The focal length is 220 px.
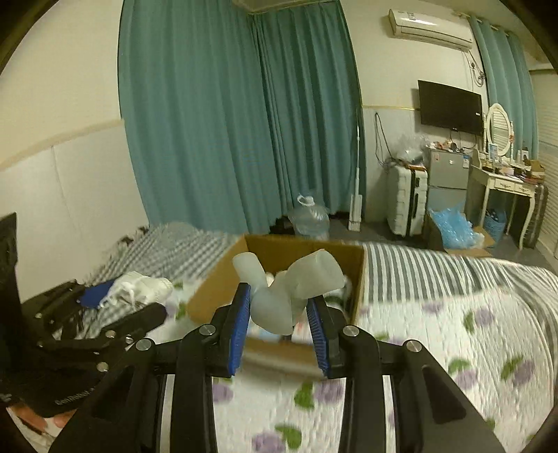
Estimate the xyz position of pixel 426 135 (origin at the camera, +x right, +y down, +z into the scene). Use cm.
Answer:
(120.6, -79.8, 130.3)

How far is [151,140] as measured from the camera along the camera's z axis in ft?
2.412

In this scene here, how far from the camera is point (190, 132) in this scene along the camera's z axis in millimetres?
945

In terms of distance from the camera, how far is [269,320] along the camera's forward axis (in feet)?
0.339

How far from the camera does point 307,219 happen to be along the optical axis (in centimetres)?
142.2

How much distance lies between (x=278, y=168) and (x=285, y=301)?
6.336ft

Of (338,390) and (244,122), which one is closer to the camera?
(338,390)

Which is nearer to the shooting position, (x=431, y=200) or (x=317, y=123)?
(x=431, y=200)

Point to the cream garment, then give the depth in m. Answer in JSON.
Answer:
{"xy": [140, 288], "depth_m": 0.131}

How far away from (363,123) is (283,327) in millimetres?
1843

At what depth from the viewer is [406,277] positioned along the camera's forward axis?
13.12 inches

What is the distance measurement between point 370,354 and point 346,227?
1.843 meters

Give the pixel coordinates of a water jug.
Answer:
(309,218)

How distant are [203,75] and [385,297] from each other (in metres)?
1.326

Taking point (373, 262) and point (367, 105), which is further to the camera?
point (367, 105)

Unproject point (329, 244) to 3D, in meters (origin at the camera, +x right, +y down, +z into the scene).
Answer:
(0.075, 0.016, 0.310)

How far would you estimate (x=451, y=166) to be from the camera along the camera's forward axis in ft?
3.579

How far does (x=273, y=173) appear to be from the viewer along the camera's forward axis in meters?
1.911

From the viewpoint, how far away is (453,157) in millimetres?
1058
